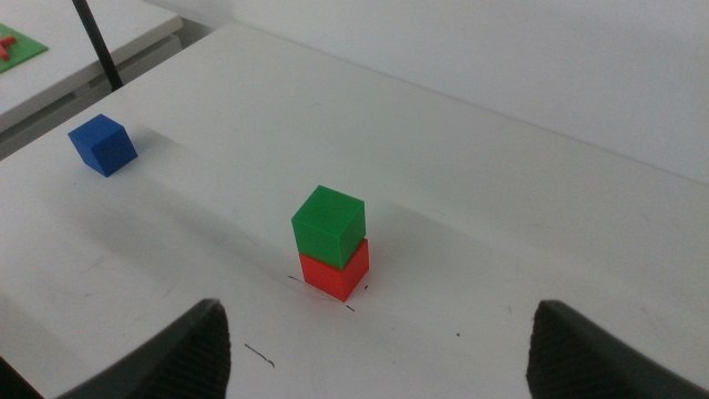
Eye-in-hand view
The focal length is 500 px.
Q1. Does the red cube at pixel (334, 280) lie left or right of the jaws?
A1. left

Q2. remaining TCP advance to the red cube at pixel (334, 280) in inches? Just the number.
A2. 13.3

Q3. Does the green square at pixel (328, 220) sit on the left-hand side of the gripper in this picture? Write 1 for yes and 0 for no.
A3. 1

